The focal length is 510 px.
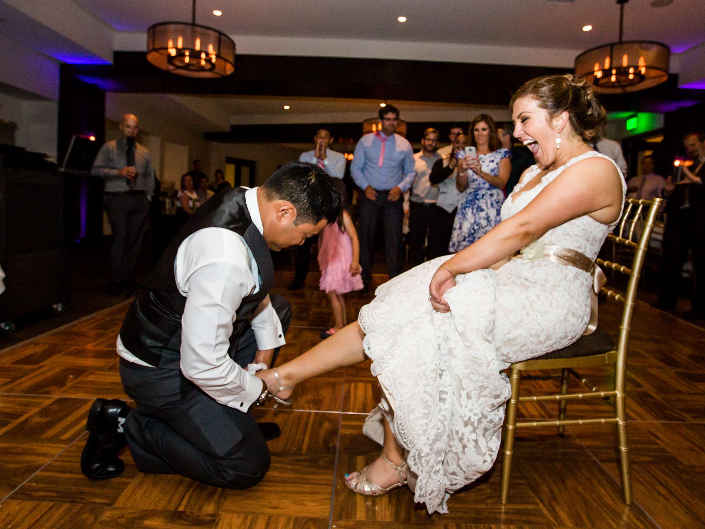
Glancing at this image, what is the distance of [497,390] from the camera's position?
1.31 metres

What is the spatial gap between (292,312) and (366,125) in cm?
618

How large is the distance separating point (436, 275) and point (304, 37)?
634 centimetres

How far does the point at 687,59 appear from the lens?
6.65 m

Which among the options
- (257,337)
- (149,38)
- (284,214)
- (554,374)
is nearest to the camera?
(284,214)

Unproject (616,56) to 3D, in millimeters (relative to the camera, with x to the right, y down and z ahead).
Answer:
(2527, -1993, 4817)

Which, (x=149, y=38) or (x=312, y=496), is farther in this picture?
(x=149, y=38)

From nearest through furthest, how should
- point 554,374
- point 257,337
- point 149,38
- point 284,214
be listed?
1. point 284,214
2. point 257,337
3. point 554,374
4. point 149,38

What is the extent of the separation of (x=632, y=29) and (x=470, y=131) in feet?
12.9

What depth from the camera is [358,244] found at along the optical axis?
3.47 m

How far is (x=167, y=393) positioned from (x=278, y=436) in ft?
1.77

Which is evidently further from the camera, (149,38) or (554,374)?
(149,38)

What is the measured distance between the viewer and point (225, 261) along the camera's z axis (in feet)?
3.88

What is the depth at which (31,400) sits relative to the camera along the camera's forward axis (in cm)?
203

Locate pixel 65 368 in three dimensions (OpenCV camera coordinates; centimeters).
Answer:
(-135, 49, 242)

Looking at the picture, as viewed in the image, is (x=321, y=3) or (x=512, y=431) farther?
(x=321, y=3)

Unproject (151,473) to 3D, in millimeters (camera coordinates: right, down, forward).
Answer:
(-607, 632, 1546)

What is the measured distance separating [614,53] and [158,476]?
5233 mm

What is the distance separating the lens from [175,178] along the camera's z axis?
12661 millimetres

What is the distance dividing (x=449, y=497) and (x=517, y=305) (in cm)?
61

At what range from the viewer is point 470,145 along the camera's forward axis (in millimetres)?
3537

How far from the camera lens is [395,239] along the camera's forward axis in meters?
4.21

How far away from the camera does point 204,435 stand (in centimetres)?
142
